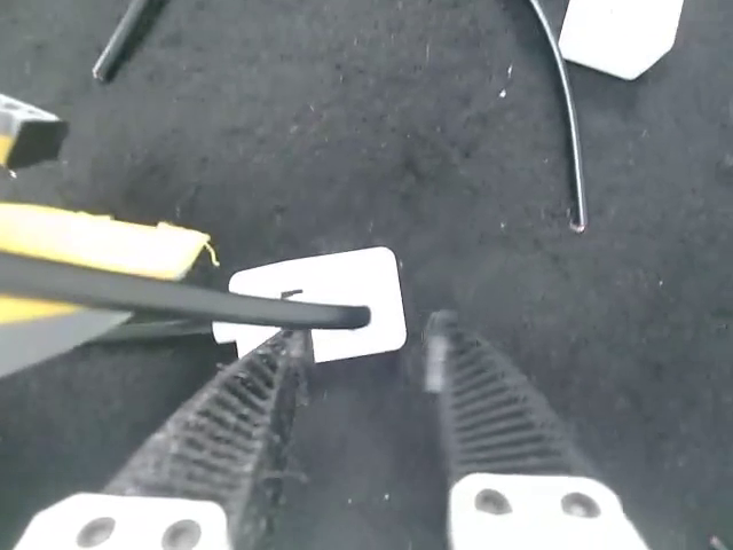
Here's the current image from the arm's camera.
Query: Which is farther out, the spot at pixel <183, 520> or the spot at pixel <637, 30>?
Result: the spot at pixel <637, 30>
Query: Find out if the spot at pixel <412, 83> is farther than 10 cm from the camera
(yes/no)
Result: yes
Query: Measure the spot at pixel <518, 34> to the spot at pixel <183, 520>, straight line.
Result: 17.5 cm
Query: Say how far the spot at pixel <436, 77> is from the spot at pixel <695, 25>.
Result: 9.6 cm
Query: Tell me how far into the scene the spot at pixel <436, 77> sits, measured from the camera.
Result: 17.5 cm
